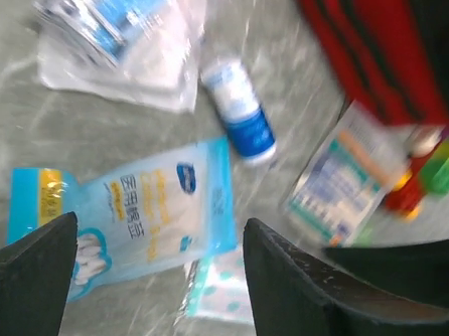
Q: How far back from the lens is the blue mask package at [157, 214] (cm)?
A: 28.1 centimetres
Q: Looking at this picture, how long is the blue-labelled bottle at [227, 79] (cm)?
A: 8.5 centimetres
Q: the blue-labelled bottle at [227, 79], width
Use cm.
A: 2.9 centimetres
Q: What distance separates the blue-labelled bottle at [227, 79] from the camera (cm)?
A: 27.7 centimetres
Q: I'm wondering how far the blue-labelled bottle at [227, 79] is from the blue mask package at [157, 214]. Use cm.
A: 10.7 centimetres
